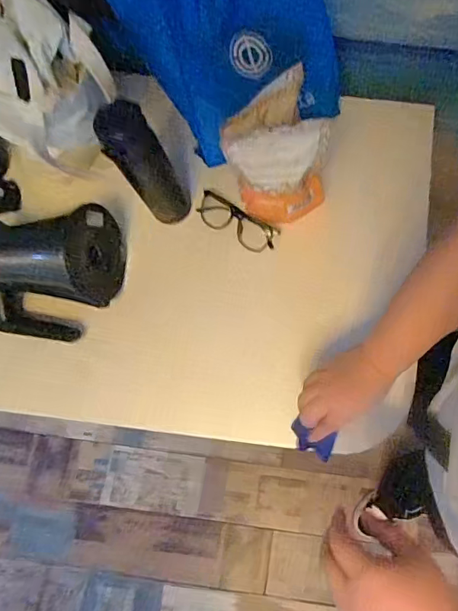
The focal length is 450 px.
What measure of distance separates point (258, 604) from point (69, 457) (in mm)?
682

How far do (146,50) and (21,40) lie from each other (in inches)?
7.17

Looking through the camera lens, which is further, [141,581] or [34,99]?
[141,581]

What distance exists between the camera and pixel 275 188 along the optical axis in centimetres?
62.7

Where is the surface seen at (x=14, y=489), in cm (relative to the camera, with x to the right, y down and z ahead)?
(-58.5, 53.2, 142.1)

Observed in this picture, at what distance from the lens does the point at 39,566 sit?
1353mm

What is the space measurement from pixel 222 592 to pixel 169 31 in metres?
1.293

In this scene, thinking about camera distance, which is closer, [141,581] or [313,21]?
[313,21]

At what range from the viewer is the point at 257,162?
0.598 meters

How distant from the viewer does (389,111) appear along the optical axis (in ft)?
2.624

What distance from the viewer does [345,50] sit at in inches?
28.36

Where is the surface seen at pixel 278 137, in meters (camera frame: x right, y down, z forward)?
(0.069, -0.207, 0.565)

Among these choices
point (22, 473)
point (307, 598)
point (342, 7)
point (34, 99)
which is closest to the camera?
point (34, 99)

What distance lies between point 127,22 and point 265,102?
0.246 m

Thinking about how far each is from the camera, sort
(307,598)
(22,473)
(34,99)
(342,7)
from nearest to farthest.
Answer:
(34,99)
(342,7)
(307,598)
(22,473)

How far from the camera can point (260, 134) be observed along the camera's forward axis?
563 millimetres

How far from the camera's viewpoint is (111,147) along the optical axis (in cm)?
60.2

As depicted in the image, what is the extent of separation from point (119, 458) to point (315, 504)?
593 millimetres

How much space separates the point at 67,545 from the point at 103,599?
178mm

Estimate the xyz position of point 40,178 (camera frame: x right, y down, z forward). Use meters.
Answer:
(-0.275, -0.195, 0.779)

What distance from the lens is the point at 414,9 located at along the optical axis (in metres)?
0.654

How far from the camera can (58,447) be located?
143.1cm
